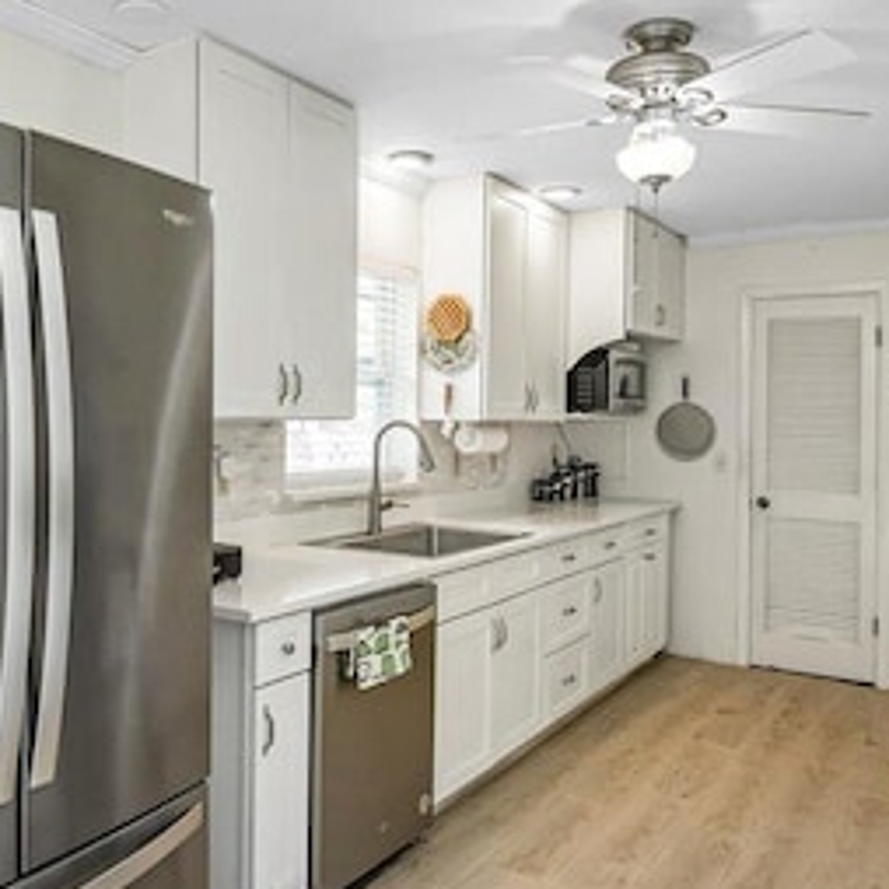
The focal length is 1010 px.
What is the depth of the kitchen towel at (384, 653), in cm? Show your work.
Edges: (408, 619), (357, 690)
Real size: about 25.3 cm
Size in pixels = sqrt((408 - 357)^2 + (690 - 619)^2) = 87 px
Distance = focal length * real size / size in pixels = 1010 * 25.3 / 87 = 293.7 cm
